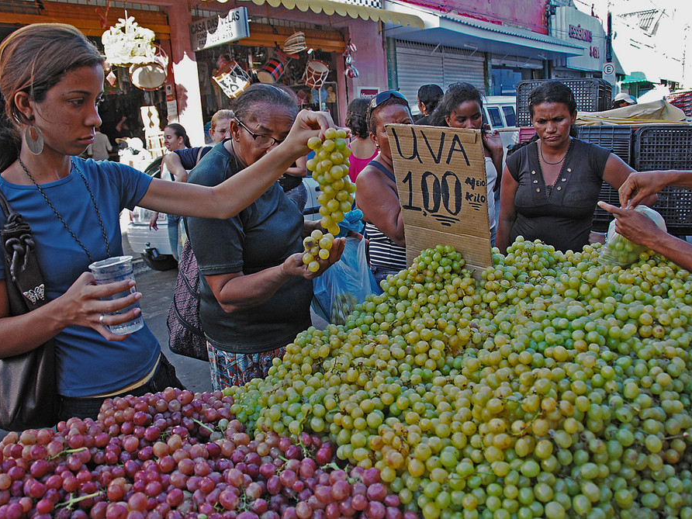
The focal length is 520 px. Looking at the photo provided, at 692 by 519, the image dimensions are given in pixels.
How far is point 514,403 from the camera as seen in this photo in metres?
1.22

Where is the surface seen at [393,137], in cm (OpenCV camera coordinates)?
(20, -50, 214)

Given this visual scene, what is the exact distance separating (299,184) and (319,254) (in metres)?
2.40

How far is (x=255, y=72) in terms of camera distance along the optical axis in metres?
9.30

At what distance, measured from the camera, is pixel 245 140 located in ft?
6.61

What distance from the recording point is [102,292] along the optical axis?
1.34 m

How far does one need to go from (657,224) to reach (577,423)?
1.13 meters

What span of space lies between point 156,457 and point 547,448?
3.23ft

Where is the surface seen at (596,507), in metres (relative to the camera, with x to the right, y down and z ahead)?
(0.53, 0.53, 1.10)

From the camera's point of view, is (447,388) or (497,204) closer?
(447,388)

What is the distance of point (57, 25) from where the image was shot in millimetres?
1576

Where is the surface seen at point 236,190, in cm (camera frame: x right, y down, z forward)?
(-39, -24, 182)

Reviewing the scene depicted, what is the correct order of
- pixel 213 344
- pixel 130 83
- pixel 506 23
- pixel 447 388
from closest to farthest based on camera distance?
pixel 447 388 < pixel 213 344 < pixel 130 83 < pixel 506 23

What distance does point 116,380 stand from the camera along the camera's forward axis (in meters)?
1.76

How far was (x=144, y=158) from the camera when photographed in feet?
28.3

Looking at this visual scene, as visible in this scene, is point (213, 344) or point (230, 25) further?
point (230, 25)

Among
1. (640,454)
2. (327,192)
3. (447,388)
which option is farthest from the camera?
(327,192)

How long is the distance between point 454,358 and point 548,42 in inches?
764

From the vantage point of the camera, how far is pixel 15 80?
1498 mm

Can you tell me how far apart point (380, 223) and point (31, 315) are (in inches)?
63.6

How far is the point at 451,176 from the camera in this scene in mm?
2002

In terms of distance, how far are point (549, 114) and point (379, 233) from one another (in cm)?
123

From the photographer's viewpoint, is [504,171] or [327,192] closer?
[327,192]
